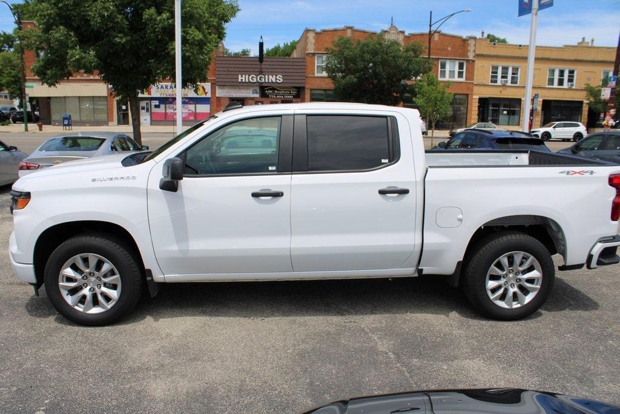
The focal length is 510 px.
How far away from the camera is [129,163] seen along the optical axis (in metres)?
4.70

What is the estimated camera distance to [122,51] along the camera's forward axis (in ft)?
48.8

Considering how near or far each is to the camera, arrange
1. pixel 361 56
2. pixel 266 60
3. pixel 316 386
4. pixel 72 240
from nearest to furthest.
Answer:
1. pixel 316 386
2. pixel 72 240
3. pixel 361 56
4. pixel 266 60

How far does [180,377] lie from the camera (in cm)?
371

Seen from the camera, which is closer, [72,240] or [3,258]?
[72,240]

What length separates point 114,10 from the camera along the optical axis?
45.6 ft

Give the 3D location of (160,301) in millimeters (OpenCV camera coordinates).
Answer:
(-1504, 952, 5172)

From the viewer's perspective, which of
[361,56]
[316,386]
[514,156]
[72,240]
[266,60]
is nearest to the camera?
[316,386]

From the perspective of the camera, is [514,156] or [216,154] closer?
[216,154]

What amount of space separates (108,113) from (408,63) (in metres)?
27.9

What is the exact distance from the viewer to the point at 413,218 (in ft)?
14.8

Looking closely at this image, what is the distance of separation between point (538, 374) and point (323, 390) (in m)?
1.60

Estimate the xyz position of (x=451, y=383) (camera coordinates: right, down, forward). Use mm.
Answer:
(993, 1237, 3590)

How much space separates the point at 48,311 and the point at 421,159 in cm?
376

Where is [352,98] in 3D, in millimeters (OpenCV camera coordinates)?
(3154, -8124, 38469)

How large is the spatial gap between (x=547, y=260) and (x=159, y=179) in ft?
11.5

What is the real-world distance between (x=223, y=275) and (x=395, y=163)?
5.93ft

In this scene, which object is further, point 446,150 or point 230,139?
point 446,150

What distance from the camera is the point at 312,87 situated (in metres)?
45.6

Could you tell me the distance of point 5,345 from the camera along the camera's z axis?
4.14 m

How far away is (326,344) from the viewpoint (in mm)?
4215

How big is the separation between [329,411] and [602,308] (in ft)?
13.2

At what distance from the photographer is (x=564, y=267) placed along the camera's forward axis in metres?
4.81
